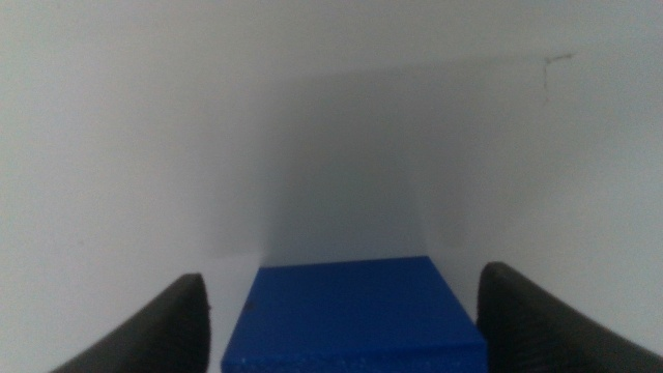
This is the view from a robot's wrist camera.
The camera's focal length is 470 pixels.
The blue cube near (352, 315) — depth? Measure in inches.
4.9 in
